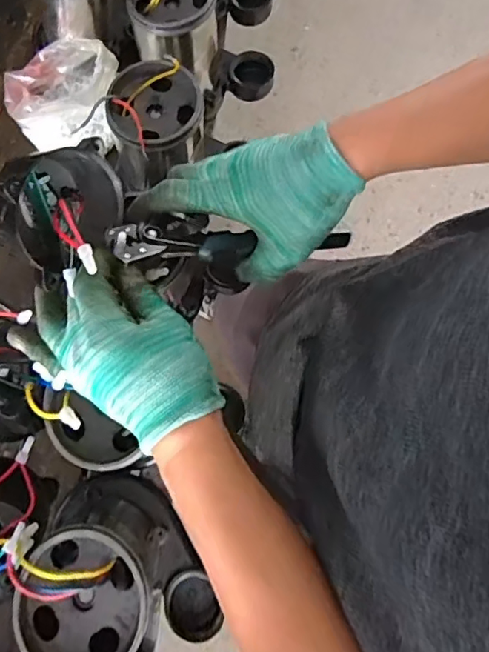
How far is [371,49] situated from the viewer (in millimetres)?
1737

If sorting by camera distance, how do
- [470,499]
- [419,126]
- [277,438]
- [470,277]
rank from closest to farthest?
[470,499], [470,277], [419,126], [277,438]

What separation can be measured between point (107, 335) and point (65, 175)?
0.158 meters

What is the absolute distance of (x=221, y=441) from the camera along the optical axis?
37.0cm

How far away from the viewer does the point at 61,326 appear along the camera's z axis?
1.268ft

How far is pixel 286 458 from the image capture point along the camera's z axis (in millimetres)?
458

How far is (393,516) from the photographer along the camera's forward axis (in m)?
0.306

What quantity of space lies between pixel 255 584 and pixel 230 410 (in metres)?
0.219

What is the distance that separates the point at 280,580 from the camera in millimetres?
345

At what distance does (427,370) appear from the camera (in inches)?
12.67

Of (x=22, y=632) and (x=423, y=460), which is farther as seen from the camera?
(x=22, y=632)

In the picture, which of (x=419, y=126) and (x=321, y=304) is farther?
(x=321, y=304)

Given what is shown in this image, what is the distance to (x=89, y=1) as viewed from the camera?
1.720ft

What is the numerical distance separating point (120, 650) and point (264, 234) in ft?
0.977

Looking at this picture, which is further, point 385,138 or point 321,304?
point 321,304

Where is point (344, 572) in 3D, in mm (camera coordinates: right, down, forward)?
(50, 131, 356)

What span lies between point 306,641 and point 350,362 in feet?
0.507

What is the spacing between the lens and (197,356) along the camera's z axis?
1.233 ft

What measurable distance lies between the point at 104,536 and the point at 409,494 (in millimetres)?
217

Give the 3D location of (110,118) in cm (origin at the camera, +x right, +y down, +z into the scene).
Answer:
(-12.3, -19.2, 46.3)

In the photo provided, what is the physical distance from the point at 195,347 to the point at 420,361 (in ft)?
0.450

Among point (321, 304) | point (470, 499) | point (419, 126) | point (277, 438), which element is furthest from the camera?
point (321, 304)

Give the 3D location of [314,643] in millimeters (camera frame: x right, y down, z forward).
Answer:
(31, 159, 339)
